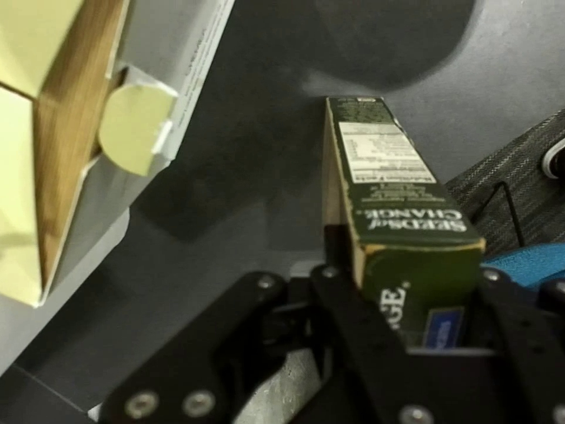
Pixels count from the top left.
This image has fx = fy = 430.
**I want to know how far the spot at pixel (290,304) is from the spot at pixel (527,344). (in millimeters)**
About 59 millimeters, straight-line.

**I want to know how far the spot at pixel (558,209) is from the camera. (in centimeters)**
Estimated at 124.4 centimeters.

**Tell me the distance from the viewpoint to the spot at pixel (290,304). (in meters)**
Looks like 0.120 meters.

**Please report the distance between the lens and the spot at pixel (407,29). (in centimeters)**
Around 24.7 centimeters.

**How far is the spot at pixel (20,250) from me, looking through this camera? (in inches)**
The depth is 6.0 inches.

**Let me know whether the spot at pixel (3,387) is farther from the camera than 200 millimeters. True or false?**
true

